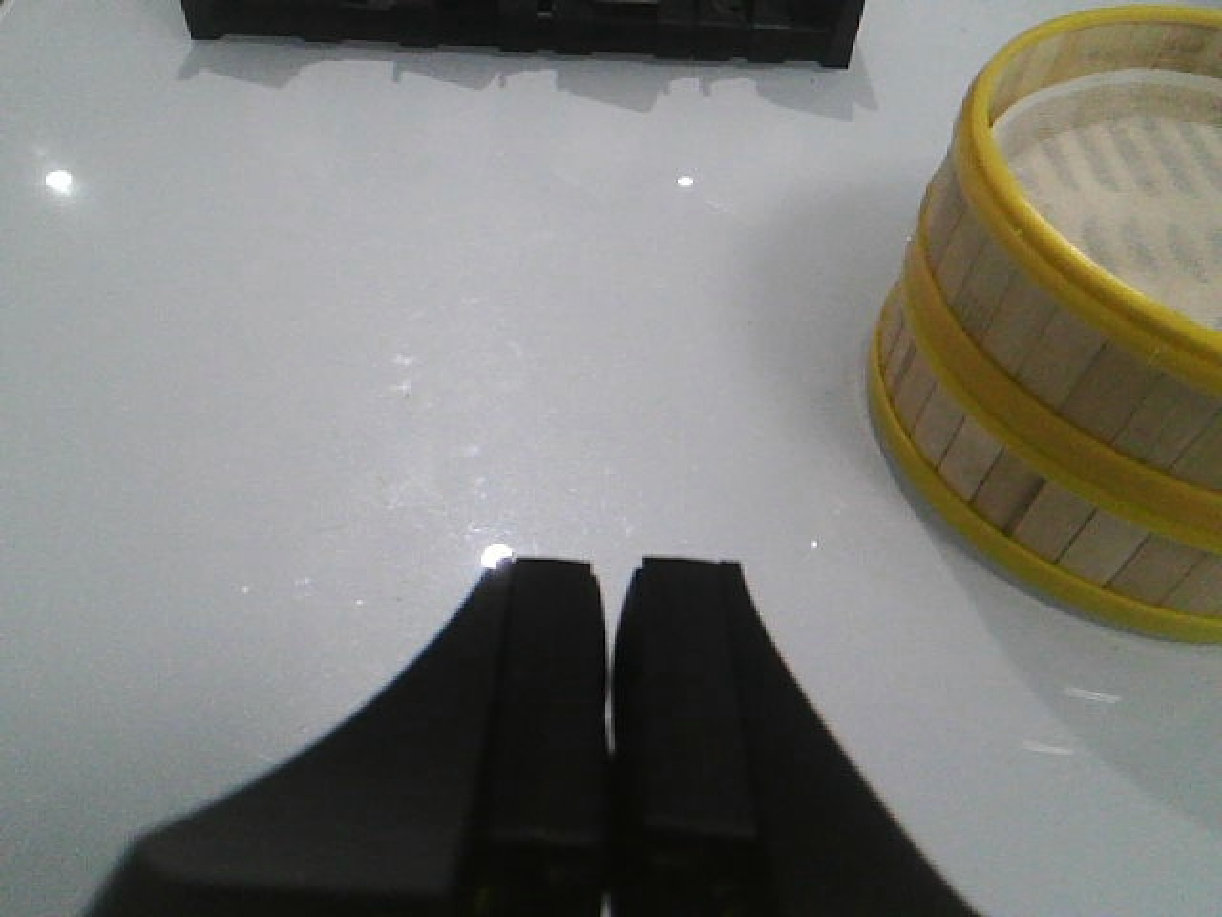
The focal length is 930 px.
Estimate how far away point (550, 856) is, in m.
0.07
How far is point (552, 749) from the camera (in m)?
0.08
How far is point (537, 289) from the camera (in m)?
0.45
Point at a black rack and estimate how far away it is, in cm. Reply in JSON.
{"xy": [736, 37], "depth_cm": 57.4}
